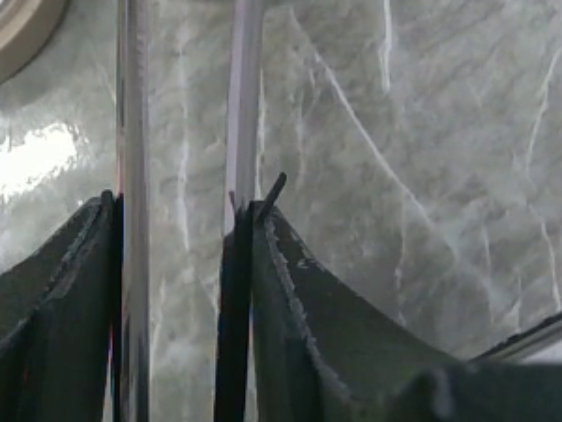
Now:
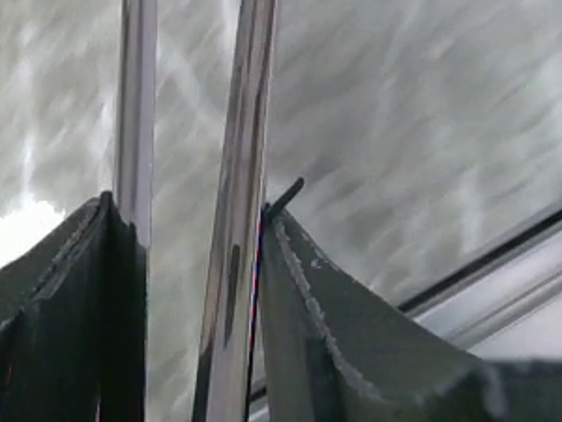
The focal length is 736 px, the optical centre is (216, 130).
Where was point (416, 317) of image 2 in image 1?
[553, 345]
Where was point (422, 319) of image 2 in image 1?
[558, 347]
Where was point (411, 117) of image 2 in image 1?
[560, 146]
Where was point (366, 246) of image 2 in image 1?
[509, 272]
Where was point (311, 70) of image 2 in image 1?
[465, 92]
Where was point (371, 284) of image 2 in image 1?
[512, 309]
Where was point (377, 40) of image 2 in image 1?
[531, 65]
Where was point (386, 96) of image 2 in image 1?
[537, 124]
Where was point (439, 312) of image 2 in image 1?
out of view
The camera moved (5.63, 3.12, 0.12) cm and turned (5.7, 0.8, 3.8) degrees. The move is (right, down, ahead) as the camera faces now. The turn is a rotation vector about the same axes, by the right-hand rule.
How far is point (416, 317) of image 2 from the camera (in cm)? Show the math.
In image 1: (553, 345)
Lens distortion: small
Without the rotation = (553, 345) rotated by (-5.7, -0.8, -3.8) degrees = (568, 402)
Shift in x = 568 - 416 = 152 px
Pixels from centre = 568 - 216 = 352 px
Depth = (focal length · move right - pixels from centre · move ahead) / shift = (736 · 5.63 - 352 · 0.12) / 152 = (4143.68 - 42.24) / 152 = 4101.44 / 152 = 27.0 cm
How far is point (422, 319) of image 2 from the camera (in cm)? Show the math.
In image 1: (558, 347)
Lens distortion: small
Without the rotation = (558, 347) rotated by (-5.7, -0.8, -3.8) degrees = (573, 404)
Shift in x = 573 - 422 = 151 px
Pixels from centre = 573 - 216 = 357 px
Depth = (focal length · move right - pixels from centre · move ahead) / shift = (736 · 5.63 - 357 · 0.12) / 151 = (4143.68 - 42.84) / 151 = 4100.84 / 151 = 27.2 cm
